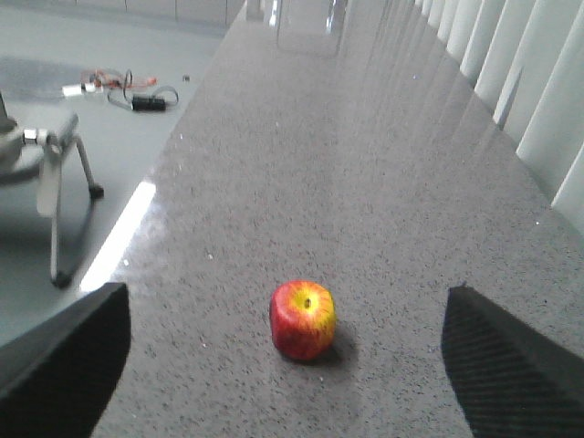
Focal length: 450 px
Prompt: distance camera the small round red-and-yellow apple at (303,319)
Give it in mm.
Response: Estimated at 433 mm.

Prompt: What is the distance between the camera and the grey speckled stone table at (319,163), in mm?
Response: Close to 787 mm.

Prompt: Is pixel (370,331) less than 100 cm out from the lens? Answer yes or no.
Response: Yes

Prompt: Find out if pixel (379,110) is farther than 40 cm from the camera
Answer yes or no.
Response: Yes

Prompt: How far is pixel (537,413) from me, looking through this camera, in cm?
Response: Around 8.0 cm.

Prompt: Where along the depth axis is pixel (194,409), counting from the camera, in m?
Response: That's 0.413 m.

